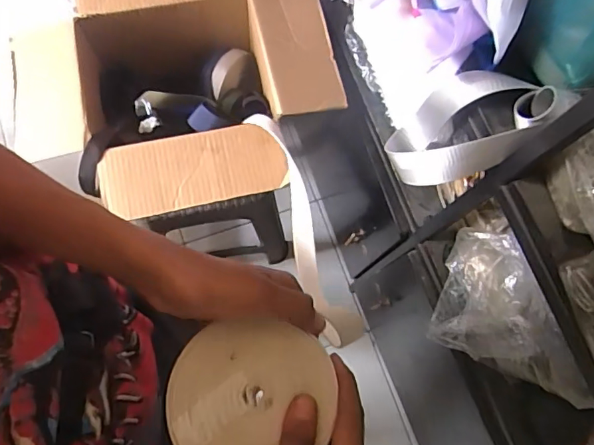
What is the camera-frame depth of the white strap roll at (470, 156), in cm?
48.3
